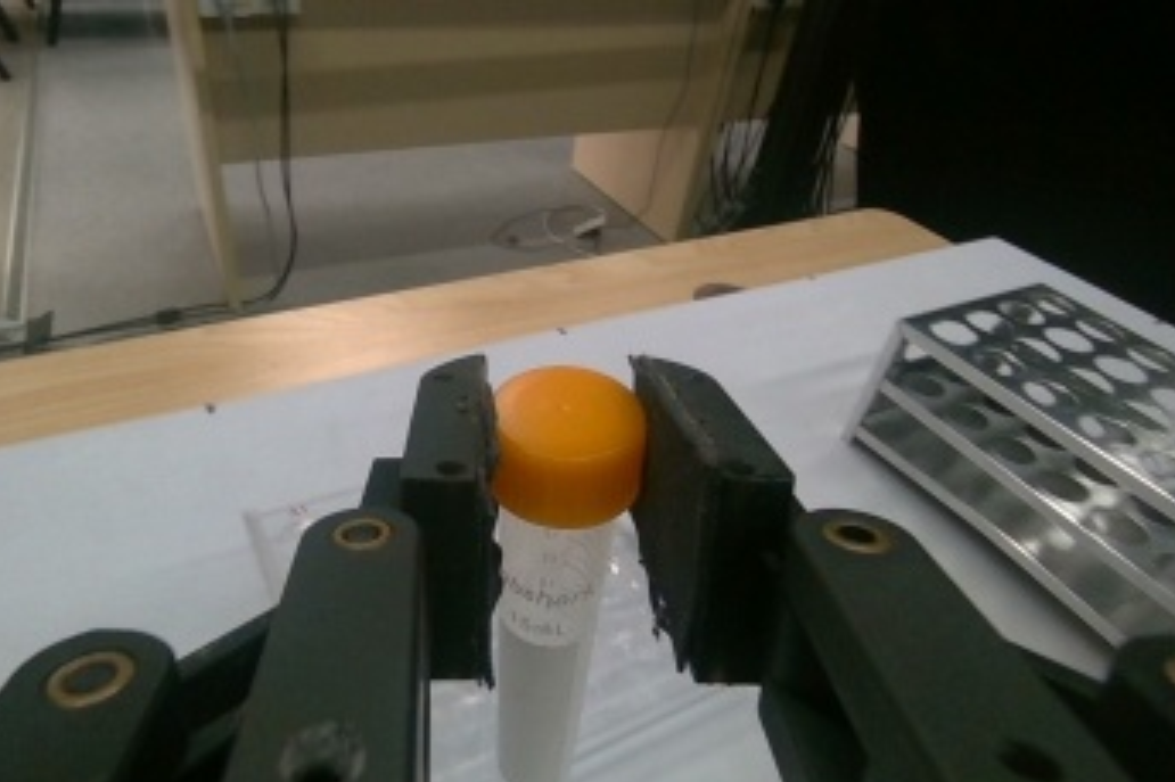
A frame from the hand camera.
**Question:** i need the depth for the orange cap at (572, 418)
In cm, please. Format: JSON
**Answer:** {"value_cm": 9.6}

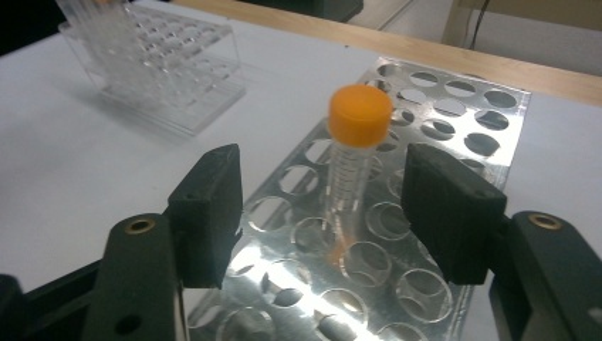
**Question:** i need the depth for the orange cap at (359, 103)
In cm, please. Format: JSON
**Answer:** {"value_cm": 10.1}

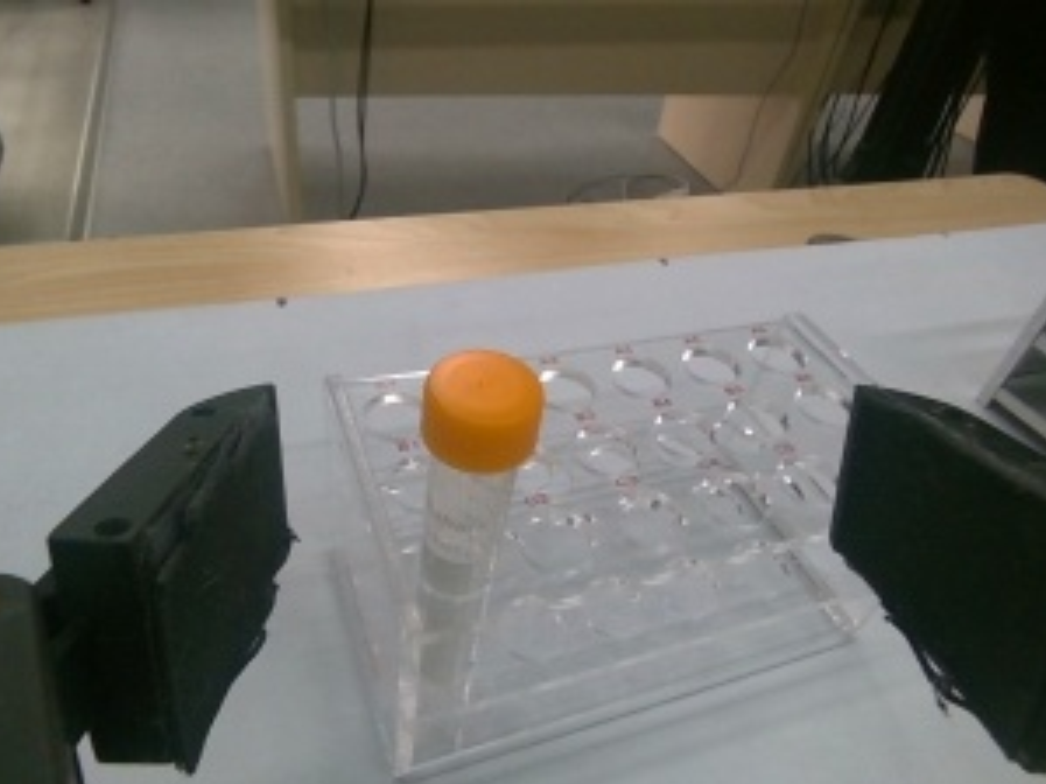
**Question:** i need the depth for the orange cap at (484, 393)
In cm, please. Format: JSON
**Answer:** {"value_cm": 12.7}

